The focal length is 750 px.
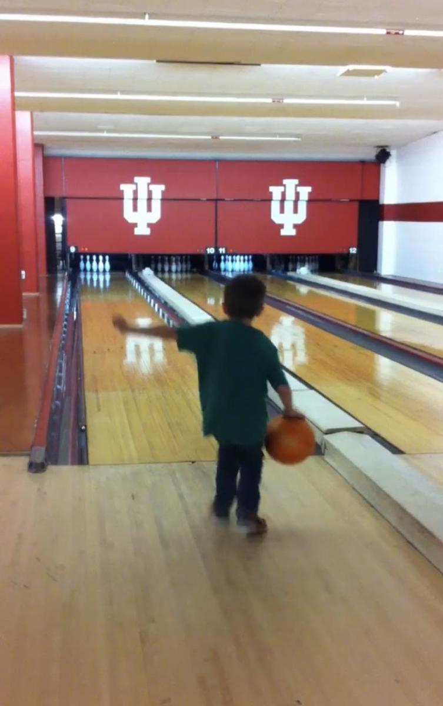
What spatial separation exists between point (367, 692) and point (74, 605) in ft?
2.58

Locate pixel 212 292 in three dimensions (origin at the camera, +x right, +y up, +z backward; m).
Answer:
(-0.13, 0.85, -10.48)

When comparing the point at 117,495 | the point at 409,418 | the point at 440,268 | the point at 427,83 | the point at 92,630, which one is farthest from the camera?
the point at 440,268

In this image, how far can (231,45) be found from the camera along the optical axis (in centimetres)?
556

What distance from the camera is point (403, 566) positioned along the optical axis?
2230mm

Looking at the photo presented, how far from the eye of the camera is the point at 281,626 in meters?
1.89

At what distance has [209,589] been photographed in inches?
81.9

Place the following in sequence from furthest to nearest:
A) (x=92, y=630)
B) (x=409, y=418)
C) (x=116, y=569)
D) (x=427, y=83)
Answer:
(x=427, y=83) → (x=409, y=418) → (x=116, y=569) → (x=92, y=630)

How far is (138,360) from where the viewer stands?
210 inches

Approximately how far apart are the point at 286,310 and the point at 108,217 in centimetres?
559

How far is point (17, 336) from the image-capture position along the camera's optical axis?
6160mm

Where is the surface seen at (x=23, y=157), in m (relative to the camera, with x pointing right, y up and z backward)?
(-2.47, 2.44, -9.39)

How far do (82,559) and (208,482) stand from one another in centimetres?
77

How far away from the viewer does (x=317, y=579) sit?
2.16 meters

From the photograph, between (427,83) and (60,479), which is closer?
(60,479)

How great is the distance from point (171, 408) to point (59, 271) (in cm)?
958

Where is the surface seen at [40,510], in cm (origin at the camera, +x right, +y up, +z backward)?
(-63, -54, -260)

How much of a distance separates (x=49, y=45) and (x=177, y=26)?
1.07 metres

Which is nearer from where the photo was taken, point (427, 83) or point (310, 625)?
point (310, 625)

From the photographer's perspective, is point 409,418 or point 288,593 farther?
point 409,418

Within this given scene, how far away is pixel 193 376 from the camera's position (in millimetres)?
4859

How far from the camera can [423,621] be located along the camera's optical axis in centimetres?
193

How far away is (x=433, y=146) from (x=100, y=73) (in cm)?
673
